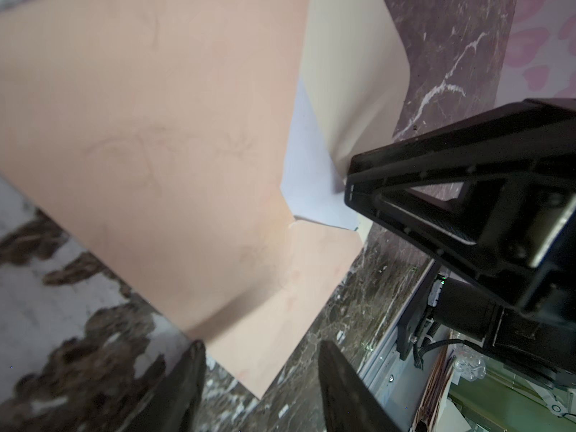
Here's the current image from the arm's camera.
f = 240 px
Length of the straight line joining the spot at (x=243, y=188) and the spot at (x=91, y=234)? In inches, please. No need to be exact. I'd say 2 inches.
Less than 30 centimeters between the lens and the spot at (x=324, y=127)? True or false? True
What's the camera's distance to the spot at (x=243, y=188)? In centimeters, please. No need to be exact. About 9 centimeters from the camera.
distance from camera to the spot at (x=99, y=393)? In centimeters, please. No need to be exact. Depth: 7 centimeters.
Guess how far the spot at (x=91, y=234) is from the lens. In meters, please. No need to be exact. About 0.06 meters.
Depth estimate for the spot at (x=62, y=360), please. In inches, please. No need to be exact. Depth: 2 inches.
